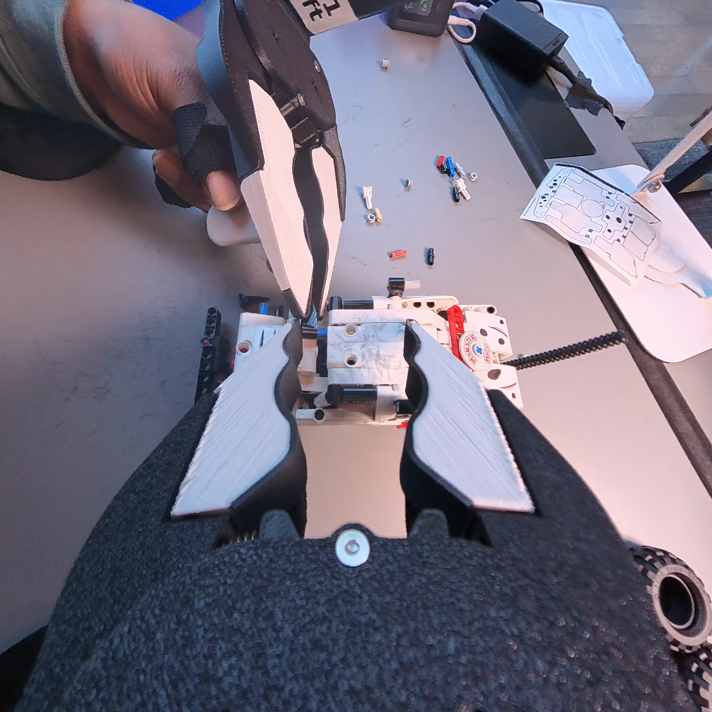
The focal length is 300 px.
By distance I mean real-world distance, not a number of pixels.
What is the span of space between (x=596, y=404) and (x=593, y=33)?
136.4 centimetres

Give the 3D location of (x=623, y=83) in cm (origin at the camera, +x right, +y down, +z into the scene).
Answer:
(79.2, -80.8, 88.5)

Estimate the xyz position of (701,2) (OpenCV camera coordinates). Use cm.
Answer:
(261.4, -267.8, 226.3)

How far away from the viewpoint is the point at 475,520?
62 mm

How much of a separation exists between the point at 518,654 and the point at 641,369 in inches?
13.33

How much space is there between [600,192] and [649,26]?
3.138 metres

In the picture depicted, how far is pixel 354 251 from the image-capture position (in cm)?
26.6

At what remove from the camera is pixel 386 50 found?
0.363m

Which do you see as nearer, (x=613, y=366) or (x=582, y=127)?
(x=613, y=366)

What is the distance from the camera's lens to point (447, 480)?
67 mm

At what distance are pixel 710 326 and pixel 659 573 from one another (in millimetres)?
258

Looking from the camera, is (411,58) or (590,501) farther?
(411,58)

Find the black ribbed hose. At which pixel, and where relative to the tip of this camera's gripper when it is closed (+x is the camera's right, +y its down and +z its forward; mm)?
(570, 348), offset (138, 10, 39)

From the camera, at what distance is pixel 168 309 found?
223 millimetres

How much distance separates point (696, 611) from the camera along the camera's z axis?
19.4cm

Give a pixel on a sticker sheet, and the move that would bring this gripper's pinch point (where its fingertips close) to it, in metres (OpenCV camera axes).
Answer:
[589,210], offset (0.243, -0.137, 0.158)

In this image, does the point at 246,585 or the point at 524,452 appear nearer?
the point at 246,585

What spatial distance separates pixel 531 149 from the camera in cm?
34.9

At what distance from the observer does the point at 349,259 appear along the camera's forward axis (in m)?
0.263
